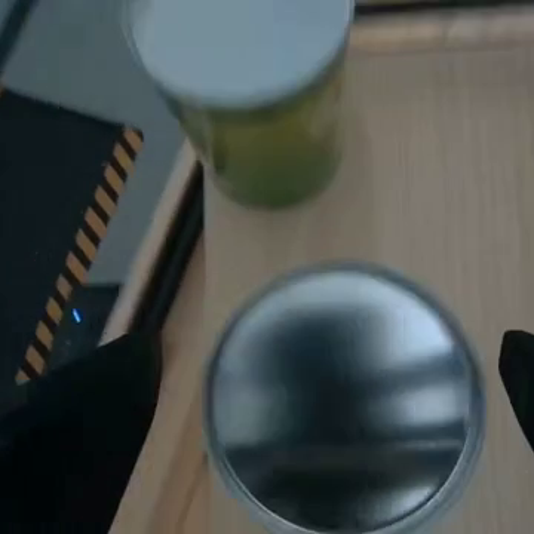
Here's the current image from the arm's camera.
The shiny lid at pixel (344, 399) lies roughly 1 cm from the fingertips.
